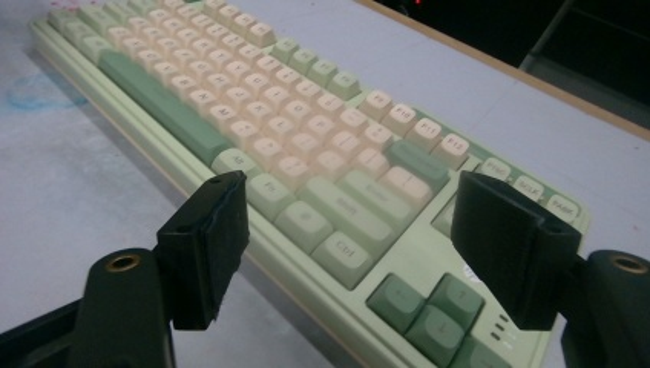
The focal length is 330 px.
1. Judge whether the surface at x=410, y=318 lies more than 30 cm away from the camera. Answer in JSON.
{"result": false}
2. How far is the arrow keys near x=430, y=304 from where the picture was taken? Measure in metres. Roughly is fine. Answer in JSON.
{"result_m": 0.14}
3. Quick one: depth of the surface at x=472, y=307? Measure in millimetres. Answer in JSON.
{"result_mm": 137}
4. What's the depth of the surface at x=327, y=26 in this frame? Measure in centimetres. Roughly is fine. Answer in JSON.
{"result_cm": 39}
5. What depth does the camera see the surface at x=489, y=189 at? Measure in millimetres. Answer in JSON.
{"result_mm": 86}
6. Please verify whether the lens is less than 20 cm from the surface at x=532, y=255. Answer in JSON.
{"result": true}
